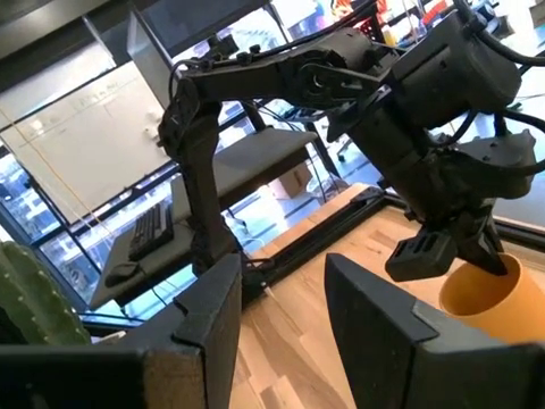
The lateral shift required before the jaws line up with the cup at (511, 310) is 19.0 cm right.
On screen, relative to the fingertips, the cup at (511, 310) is lower.
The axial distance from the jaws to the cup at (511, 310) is 14.0 cm.
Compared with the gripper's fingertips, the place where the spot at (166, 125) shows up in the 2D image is higher.
